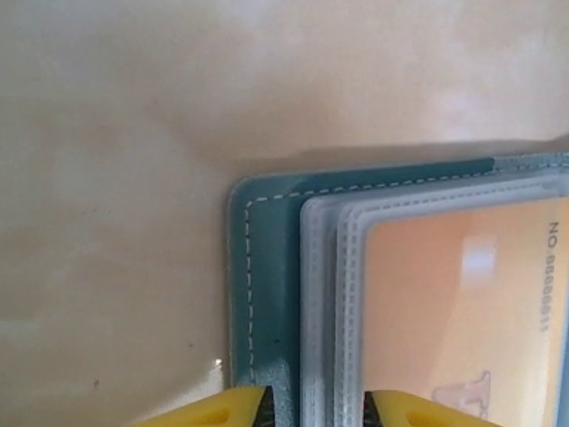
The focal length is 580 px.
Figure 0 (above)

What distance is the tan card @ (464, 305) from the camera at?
0.110 metres
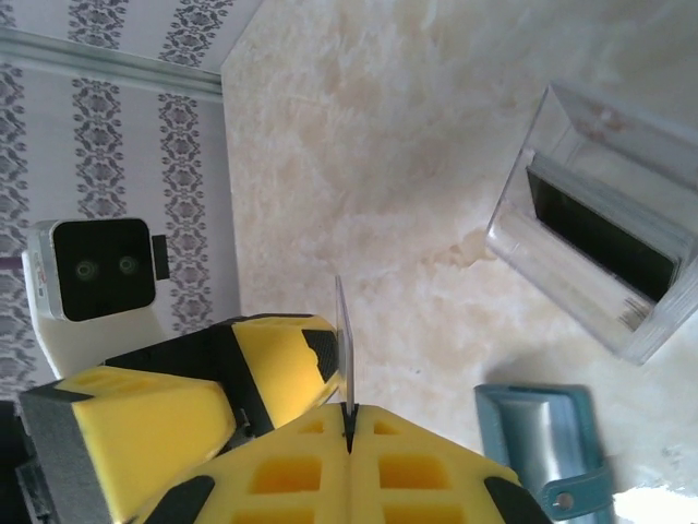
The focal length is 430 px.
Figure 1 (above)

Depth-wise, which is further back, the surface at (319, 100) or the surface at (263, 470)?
The surface at (319, 100)
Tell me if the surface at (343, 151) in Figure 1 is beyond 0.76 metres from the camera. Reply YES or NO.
NO
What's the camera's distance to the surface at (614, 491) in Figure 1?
0.258 metres
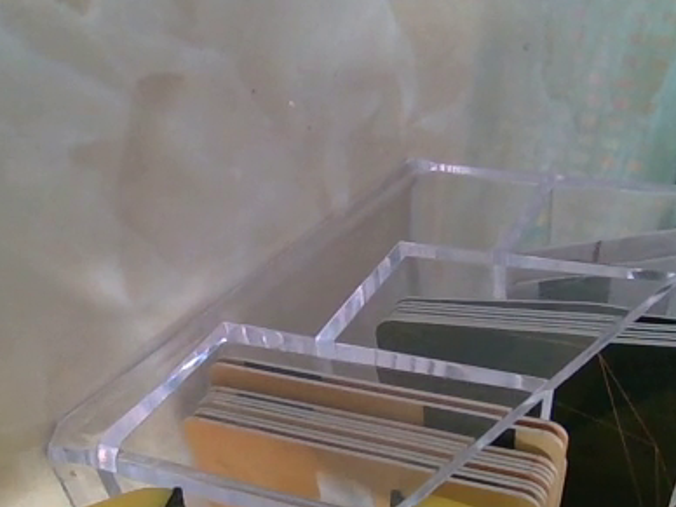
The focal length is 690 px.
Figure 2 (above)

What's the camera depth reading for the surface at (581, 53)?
0.210 metres
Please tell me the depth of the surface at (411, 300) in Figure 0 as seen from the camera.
0.104 metres
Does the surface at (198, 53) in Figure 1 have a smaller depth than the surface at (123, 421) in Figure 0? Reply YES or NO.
NO
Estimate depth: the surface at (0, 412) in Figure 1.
0.199 metres
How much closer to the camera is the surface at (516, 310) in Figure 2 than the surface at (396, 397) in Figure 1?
0.304 metres
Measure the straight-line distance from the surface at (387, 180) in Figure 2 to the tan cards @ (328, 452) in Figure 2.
0.067 metres
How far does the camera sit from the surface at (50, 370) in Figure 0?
0.092 metres
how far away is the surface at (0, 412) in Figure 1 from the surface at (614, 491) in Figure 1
0.337 metres
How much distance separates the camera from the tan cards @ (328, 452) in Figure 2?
0.097 metres
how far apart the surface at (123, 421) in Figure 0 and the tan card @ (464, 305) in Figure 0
0.065 metres
